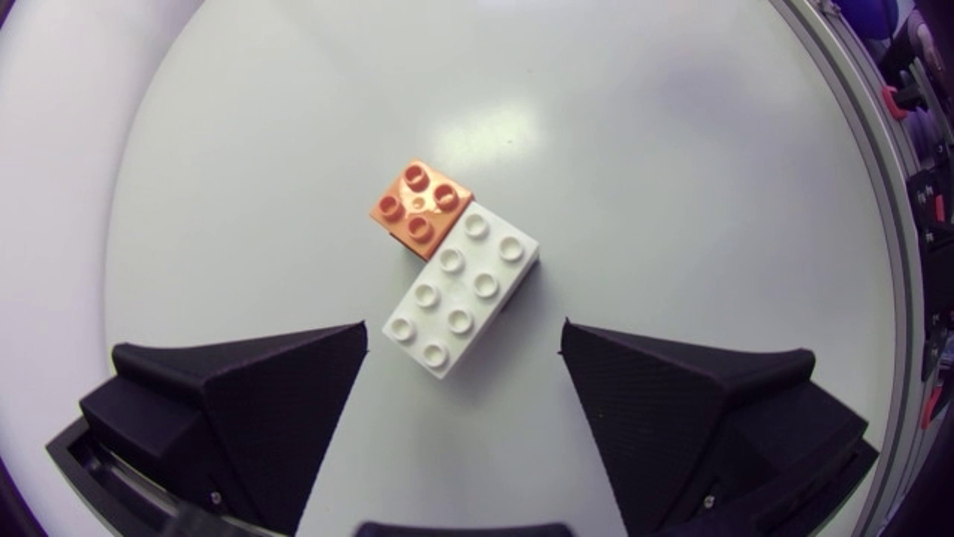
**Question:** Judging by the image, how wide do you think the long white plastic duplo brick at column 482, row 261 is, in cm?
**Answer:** 3.2 cm

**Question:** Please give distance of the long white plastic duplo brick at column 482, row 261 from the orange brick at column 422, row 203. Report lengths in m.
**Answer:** 0.033 m

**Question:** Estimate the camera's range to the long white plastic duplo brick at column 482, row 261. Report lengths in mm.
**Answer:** 125 mm

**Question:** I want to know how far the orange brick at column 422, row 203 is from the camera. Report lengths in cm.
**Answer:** 13.3 cm

